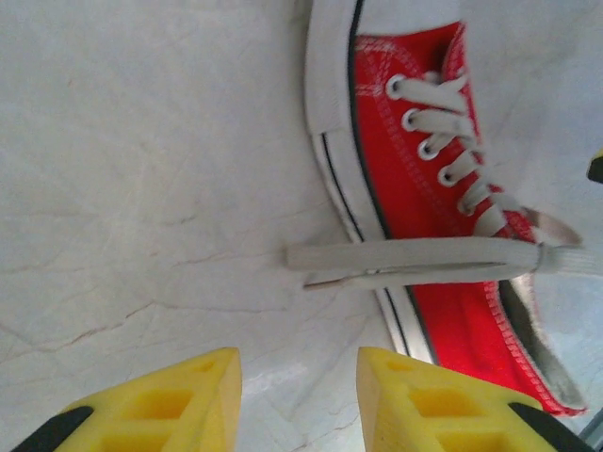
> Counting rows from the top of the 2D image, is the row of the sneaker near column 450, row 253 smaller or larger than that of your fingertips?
The row number is smaller for the sneaker near column 450, row 253.
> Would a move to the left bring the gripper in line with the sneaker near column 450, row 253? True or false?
false
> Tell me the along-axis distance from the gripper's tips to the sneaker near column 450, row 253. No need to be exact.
About 6 centimetres along the axis.
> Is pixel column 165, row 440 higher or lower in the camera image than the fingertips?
Pixel column 165, row 440 is lower in the camera image.
